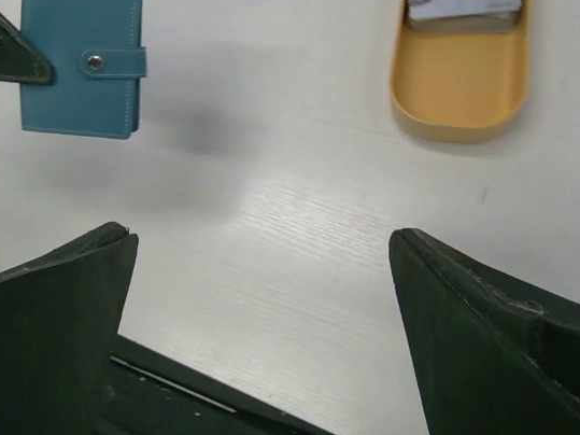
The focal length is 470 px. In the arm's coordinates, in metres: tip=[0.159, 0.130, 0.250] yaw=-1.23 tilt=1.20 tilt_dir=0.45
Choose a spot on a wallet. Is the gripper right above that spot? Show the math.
Wallet: at (79, 12)
Where the gripper would land: (344, 288)
Offset right in the image ≈ -0.149 m
Offset up in the image ≈ 0.170 m
Image right, in the arm's axes = (cos(yaw), sin(yaw)) = (cos(-1.23), sin(-1.23)) = (0.334, -0.942)
Image up, in the arm's axes = (-sin(yaw), cos(yaw)) = (0.942, 0.334)
Move = offset right × image right + offset up × image up = -0.149 × (0.334, -0.942) + 0.170 × (0.942, 0.334) = (0.110, 0.197) m
Target = tip + move = (0.159, 0.130) + (0.110, 0.197) = (0.269, 0.327) m
Length of the move = √(0.110² + 0.197²) = 0.226 m
Lined up (within 0.02 m)? 0.226 ≥ 0.02, so no
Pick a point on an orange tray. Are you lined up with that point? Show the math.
Orange tray: at (460, 71)
Where the gripper would land: (344, 288)
Offset right in the image ≈ 0.108 m
Offset up in the image ≈ 0.181 m
Image right, in the arm's axes = (cos(yaw), sin(yaw)) = (cos(-1.23), sin(-1.23)) = (0.334, -0.942)
Image up, in the arm's axes = (-sin(yaw), cos(yaw)) = (0.942, 0.334)
Move = offset right × image right + offset up × image up = 0.108 × (0.334, -0.942) + 0.181 × (0.942, 0.334) = (0.207, -0.041) m
Target = tip + move = (0.159, 0.130) + (0.207, -0.041) = (0.366, 0.089) m
Length of the move = √(0.207² + (-0.041)²) = 0.211 m
Lined up (within 0.02 m)? 0.211 ≥ 0.02, so no
